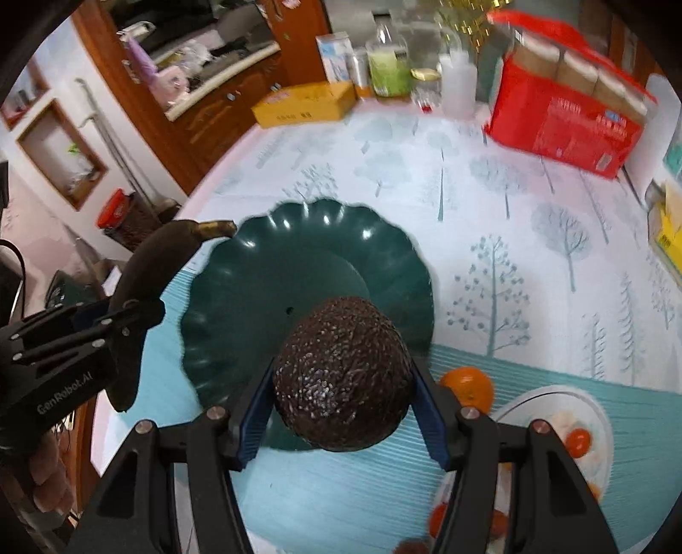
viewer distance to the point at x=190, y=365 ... 8.2 in
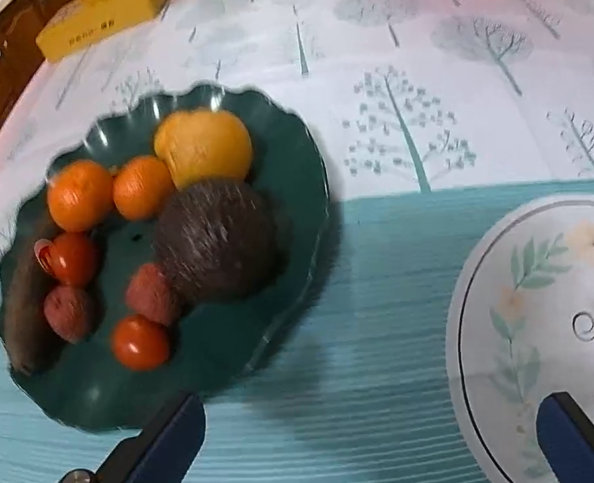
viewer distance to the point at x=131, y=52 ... 15.8 in
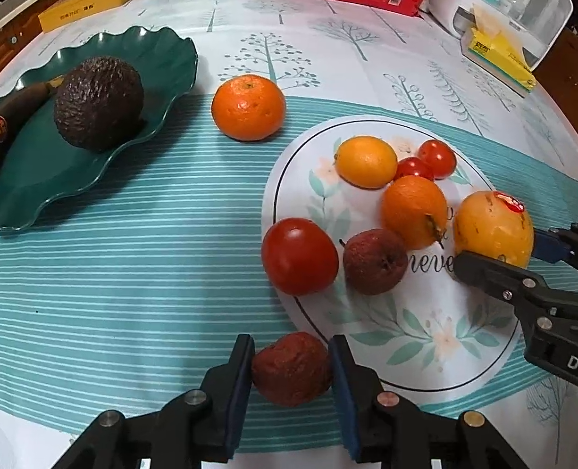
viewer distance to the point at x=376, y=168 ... 6.1 in
